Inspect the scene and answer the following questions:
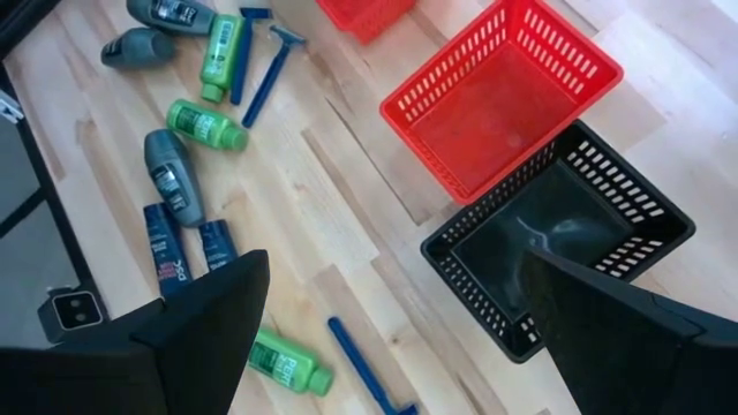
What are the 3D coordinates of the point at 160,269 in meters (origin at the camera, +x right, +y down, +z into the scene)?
(-0.230, 0.071, 0.417)

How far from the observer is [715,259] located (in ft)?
0.94

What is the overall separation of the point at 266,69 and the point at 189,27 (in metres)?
0.11

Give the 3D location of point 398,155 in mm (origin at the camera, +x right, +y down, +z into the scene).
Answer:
(30, -50, 369)

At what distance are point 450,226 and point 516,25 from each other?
18.6 centimetres

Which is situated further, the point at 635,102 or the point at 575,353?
the point at 635,102

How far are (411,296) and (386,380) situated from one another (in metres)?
0.08

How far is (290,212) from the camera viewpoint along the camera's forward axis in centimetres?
39.4

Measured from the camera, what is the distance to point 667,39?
12.37 inches

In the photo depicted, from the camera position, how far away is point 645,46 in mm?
318

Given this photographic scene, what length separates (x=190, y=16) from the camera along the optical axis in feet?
1.40

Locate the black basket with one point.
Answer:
(566, 249)

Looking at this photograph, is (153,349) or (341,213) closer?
(153,349)

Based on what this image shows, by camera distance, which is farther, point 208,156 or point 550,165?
point 208,156

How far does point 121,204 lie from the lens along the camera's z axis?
0.46m

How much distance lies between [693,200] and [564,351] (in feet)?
0.99

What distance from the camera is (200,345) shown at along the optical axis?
7.1 centimetres

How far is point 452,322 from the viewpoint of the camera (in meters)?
0.34
